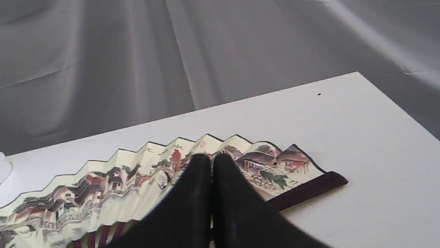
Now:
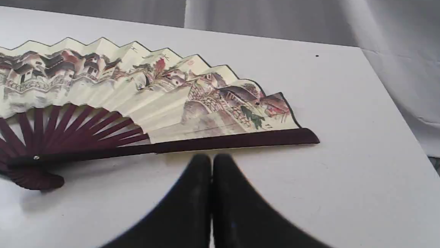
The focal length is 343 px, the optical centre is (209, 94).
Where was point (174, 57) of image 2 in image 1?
[187, 144]
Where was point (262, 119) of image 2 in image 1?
[285, 177]
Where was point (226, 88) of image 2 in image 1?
[242, 157]
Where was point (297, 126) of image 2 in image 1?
[321, 172]
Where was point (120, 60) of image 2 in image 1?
[139, 165]
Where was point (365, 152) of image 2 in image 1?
[397, 176]
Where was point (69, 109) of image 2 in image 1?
[103, 231]
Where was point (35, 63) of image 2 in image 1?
[65, 196]
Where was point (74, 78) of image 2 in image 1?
[102, 199]
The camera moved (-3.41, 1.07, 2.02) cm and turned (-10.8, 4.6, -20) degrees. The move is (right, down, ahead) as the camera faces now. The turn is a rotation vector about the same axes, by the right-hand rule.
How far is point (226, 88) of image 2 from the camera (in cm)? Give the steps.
Match in image 1: (242, 157)
Lens distortion: small
Without the rotation = (242, 157) rotated by (10.8, -4.6, 20) degrees = (203, 95)
Disparity in x = 203 - 226 = -23 px
Pixels from centre = 203 - 209 = -6 px
Depth = (focal length * move right - pixels from centre * move ahead) / disparity = (343 * (-3.41) - (-6) * 2.02) / (-23) = (-1169.63 - (-12.12)) / (-23) = -1157.51 / (-23) = 50.3 cm
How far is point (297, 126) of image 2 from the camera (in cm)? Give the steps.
Match in image 1: (321, 172)
Lens distortion: small
Without the rotation = (321, 172) rotated by (10.8, -4.6, 20) degrees = (268, 133)
Disparity in x = 268 - 297 = -29 px
Pixels from centre = 268 - 209 = 59 px
Depth = (focal length * move right - pixels from centre * move ahead) / disparity = (343 * (-3.41) - 59 * 2.02) / (-29) = (-1169.63 - 119.18) / (-29) = -1288.81 / (-29) = 44.4 cm
